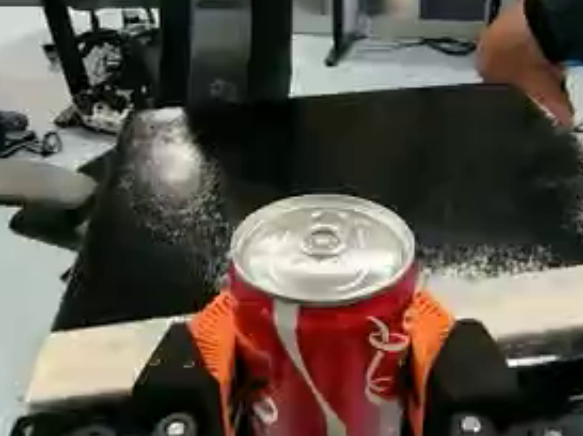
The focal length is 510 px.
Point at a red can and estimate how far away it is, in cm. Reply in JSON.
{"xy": [325, 266], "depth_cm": 14.6}
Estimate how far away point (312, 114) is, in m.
0.56
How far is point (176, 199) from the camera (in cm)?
43.3
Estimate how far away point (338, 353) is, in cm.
14.2
